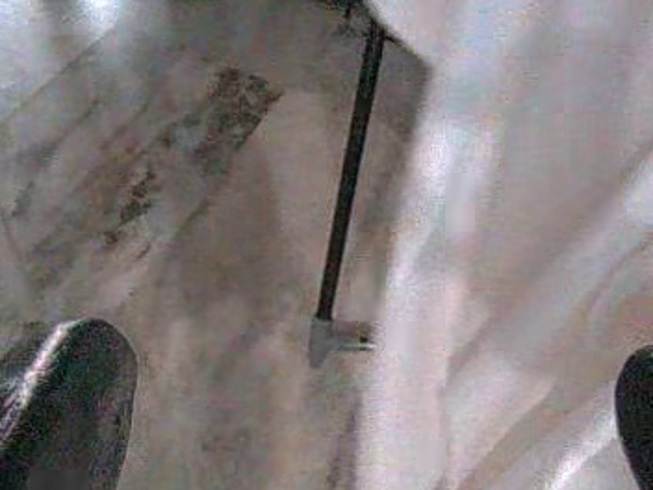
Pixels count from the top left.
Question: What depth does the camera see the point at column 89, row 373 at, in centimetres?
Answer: 8.4 centimetres.

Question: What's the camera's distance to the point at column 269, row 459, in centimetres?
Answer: 76.5 centimetres.

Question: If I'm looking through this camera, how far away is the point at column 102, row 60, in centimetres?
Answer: 110.8 centimetres.

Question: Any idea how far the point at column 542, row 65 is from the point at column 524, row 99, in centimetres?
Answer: 1.3 centimetres.

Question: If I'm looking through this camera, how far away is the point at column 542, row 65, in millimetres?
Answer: 285 millimetres.

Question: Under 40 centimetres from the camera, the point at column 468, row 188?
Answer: Yes.

